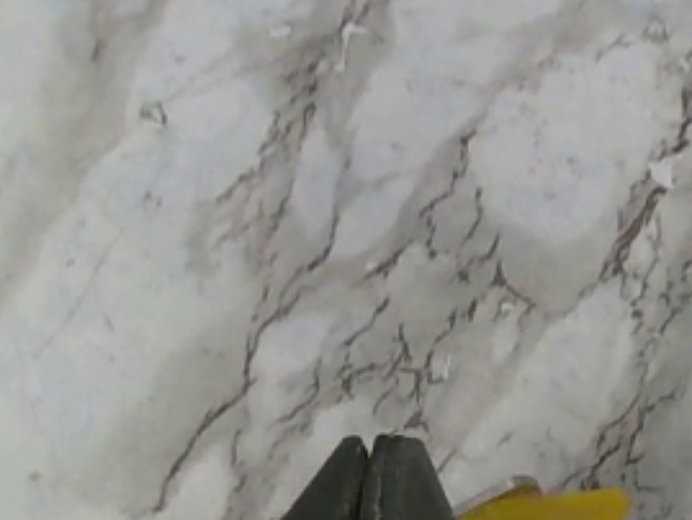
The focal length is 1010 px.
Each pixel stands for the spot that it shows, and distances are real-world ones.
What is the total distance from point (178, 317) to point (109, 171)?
1.75 inches

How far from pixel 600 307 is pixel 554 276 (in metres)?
0.014

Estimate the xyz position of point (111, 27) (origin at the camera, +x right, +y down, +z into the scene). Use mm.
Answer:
(-62, -62, 282)

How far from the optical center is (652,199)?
0.257 m

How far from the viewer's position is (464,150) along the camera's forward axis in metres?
0.264

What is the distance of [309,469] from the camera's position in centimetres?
23.3

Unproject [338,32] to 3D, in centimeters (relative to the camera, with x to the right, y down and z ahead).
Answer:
(-0.2, -6.1, 27.9)

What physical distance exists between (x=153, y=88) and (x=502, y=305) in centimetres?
10.9

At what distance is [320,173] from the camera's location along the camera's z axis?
0.861 feet

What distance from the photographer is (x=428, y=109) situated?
0.269 metres

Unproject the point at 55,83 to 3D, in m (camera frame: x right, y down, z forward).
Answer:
(-0.076, -0.046, 0.276)

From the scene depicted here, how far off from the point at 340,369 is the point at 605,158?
8.9 cm

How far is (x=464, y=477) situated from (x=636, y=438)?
0.042 metres

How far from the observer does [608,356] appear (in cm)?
24.1

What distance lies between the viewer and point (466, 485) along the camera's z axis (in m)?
0.231

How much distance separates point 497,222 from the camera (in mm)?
256

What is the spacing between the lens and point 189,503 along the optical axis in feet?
0.760

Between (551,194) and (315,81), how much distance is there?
0.070 metres
